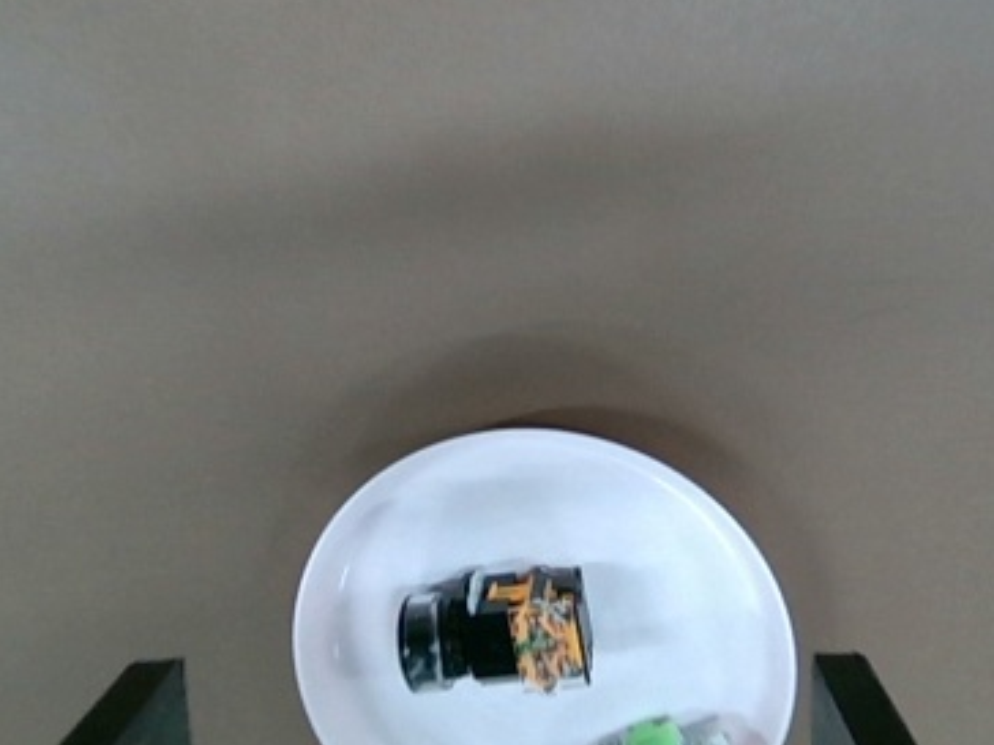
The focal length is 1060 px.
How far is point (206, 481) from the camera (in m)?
0.403
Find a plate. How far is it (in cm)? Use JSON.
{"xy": [692, 634], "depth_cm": 39.1}
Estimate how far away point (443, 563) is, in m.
0.395
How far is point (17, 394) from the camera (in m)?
0.403
